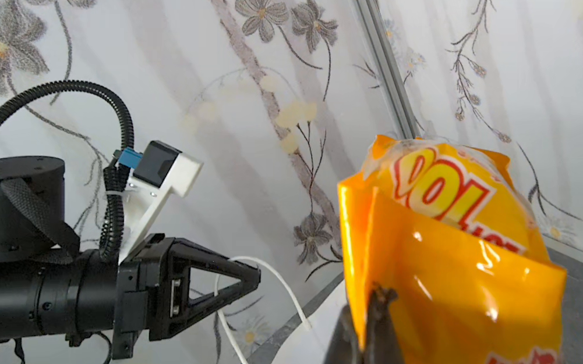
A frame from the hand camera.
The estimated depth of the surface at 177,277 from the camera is 0.371 m.
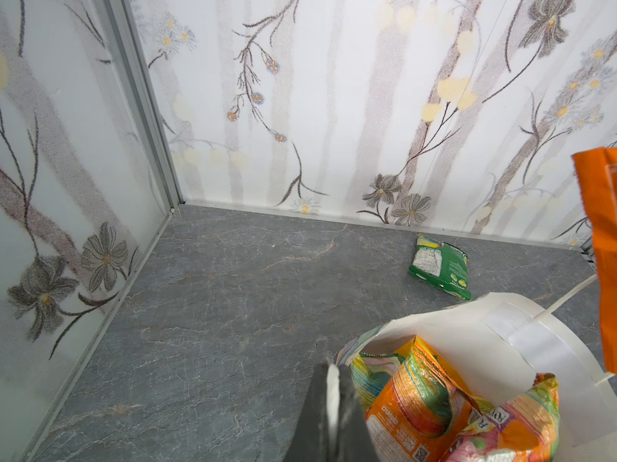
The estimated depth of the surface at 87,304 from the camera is 0.450 m.
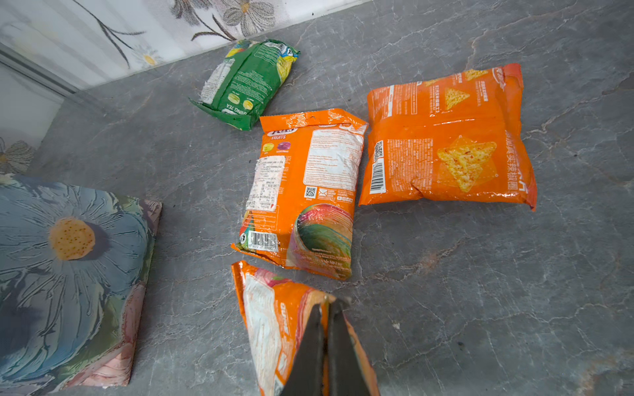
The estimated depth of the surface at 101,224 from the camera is 0.231 m.
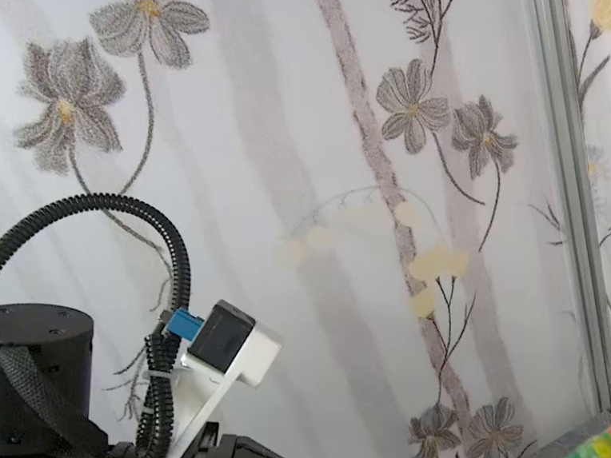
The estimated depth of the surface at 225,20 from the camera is 0.633 m.
